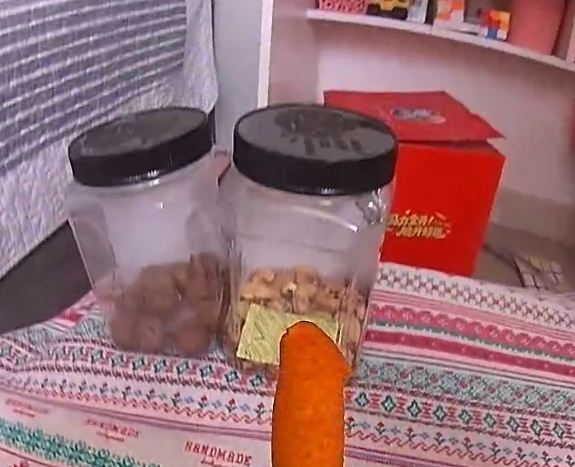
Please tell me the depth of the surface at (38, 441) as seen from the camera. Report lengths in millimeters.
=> The depth is 278 millimeters.
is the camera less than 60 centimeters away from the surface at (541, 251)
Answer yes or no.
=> No.
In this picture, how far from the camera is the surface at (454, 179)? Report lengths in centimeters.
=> It's 76.6 centimeters away.
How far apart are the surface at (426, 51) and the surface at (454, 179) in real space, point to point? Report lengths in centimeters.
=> They're about 41.2 centimeters apart.
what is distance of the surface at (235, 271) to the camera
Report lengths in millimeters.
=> Looks like 311 millimeters.
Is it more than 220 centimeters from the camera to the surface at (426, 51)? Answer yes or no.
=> No.
